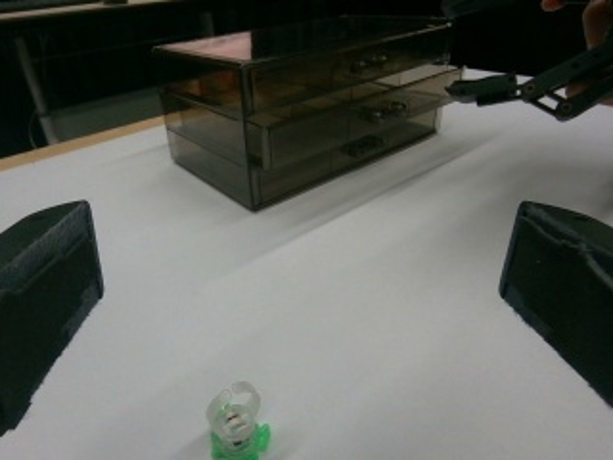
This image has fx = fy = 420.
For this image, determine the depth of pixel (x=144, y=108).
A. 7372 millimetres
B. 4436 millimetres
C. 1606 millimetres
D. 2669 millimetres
C
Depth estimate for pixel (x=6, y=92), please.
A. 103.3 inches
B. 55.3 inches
B
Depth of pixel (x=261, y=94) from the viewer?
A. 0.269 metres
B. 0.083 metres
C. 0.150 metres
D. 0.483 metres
A
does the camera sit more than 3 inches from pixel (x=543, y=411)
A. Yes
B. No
A
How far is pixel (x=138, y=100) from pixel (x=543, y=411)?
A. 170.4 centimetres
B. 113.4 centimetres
A
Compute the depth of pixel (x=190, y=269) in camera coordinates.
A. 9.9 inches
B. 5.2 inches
A
